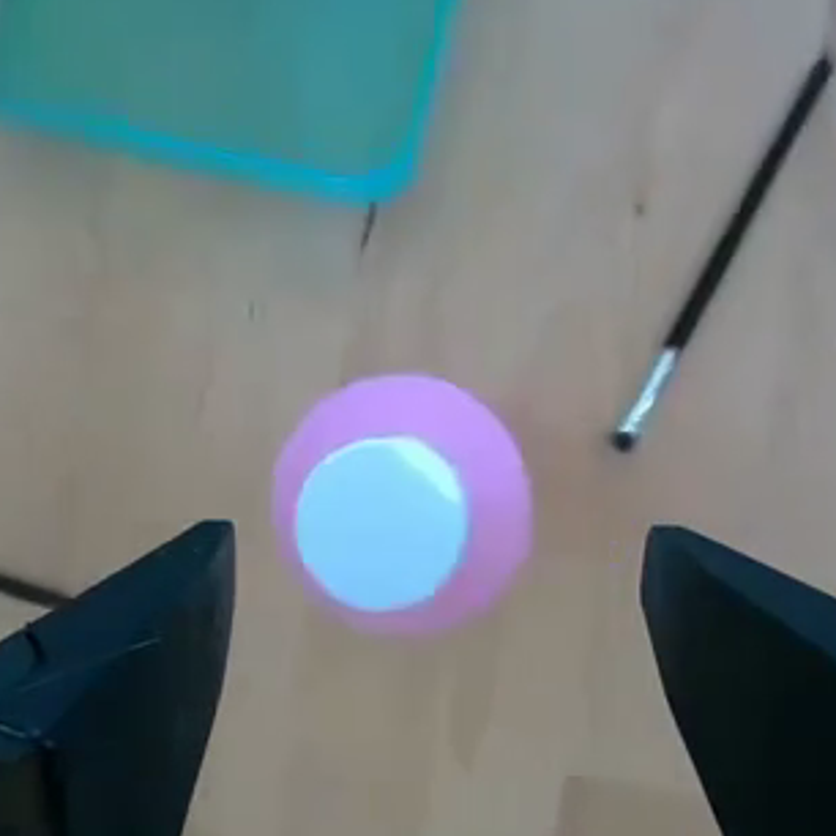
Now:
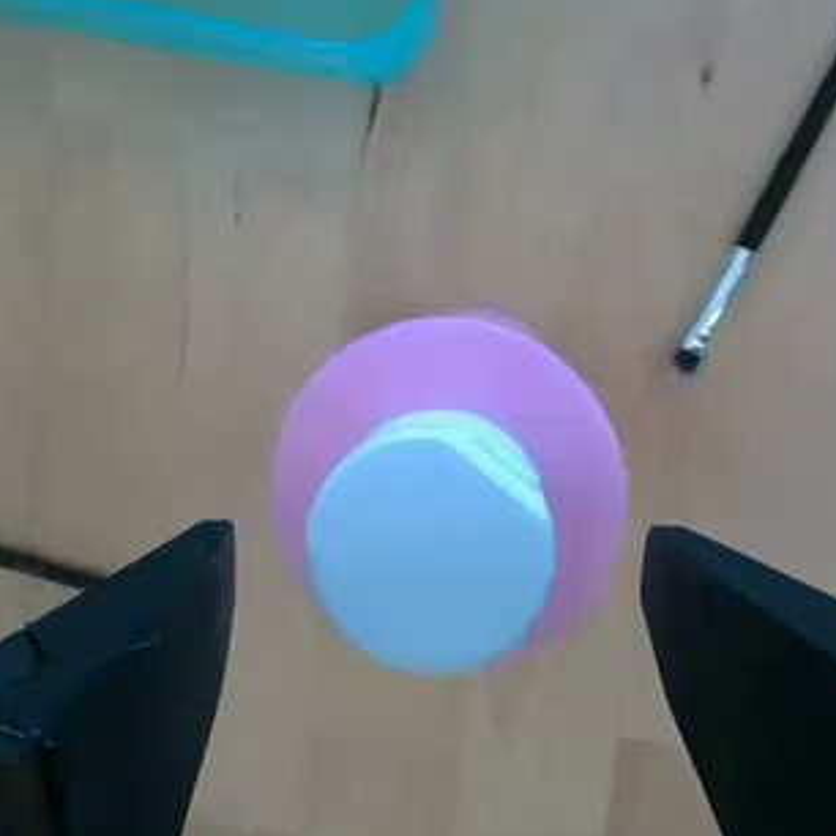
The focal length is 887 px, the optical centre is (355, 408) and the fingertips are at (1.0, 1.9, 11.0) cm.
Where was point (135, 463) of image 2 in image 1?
[148, 512]
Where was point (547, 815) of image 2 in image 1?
out of view
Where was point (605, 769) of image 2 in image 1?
[553, 804]
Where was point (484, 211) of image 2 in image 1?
[456, 315]
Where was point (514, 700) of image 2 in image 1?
[475, 736]
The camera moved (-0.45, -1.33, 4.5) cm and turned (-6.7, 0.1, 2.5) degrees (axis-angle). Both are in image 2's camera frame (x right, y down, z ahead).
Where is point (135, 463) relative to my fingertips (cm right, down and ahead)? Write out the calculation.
In image 1: (148, 512)
Lens distortion: small
Without the rotation = (148, 512) rotated by (6.7, -0.1, -2.5) degrees = (150, 417)
Disparity in y = 417 - 463 = -46 px
Pixels from centre = 417 - 408 = 9 px
Depth = (focal length * move down - pixels from centre * move ahead) / disparity = (887 * (-1.33) - 9 * 4.5) / (-46) = (-1179.71 - 40.5) / (-46) = -1220.21 / (-46) = 26.5 cm
Right of the camera = (x - centre x) * depth / focal length = (135 - 355) * 26.5 / 887 = -6.6 cm
Down from the camera = (y - centre y) * depth / focal length = (463 - 408) * 26.5 / 887 = 1.6 cm
From the fingertips = (right, down, depth) - fingertips = (-6.6, 1.6, 26.5) - (1.0, 1.9, 11.0) = (-7.6, -0.3, 15.5) cm
Between the fingers? no
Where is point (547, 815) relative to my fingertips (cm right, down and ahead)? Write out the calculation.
In image 1: out of view, so can't triangulate
Depth by eye: about 26.6 cm
Right of the camera = (x - centre x) * depth / focal length = (547 - 355) * 26.6 / 887 = 5.8 cm
Down from the camera = (y - centre y) * depth / focal length = (815 - 408) * 26.6 / 887 = 12.2 cm
From the fingertips = (right, down, depth) - fingertips = (5.8, 12.2, 26.6) - (1.0, 1.9, 11.0) = (4.8, 10.3, 15.6) cm
Between the fingers? no
